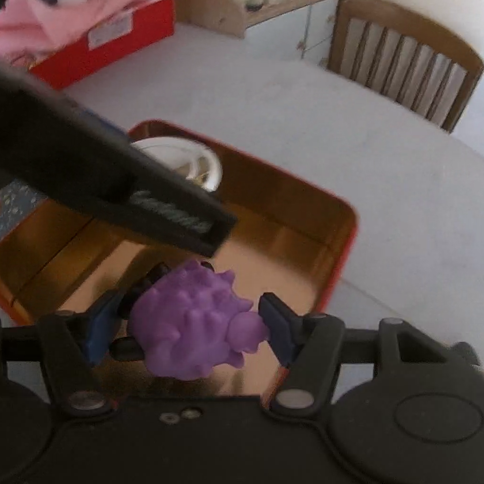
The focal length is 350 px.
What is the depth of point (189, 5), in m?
0.547
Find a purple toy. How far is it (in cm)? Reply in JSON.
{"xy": [190, 323], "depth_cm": 11.2}
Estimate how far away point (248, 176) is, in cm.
26.0
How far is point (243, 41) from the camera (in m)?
0.527
